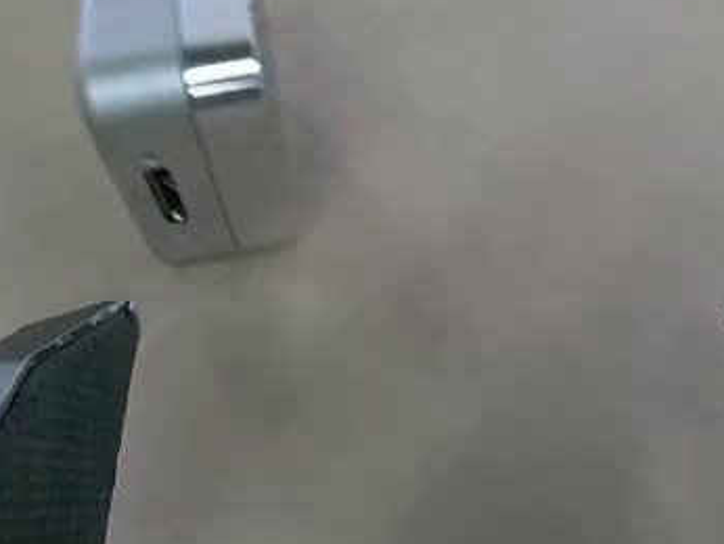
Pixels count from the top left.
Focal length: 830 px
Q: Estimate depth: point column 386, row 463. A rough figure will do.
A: Depth: 0.11 metres.
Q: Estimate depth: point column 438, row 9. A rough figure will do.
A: Depth: 0.16 metres.
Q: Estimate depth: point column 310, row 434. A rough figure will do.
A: Depth: 0.12 metres.
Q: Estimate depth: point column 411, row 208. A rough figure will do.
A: Depth: 0.14 metres.
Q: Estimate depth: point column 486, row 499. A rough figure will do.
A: Depth: 0.11 metres.
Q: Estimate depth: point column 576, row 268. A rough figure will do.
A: Depth: 0.13 metres.
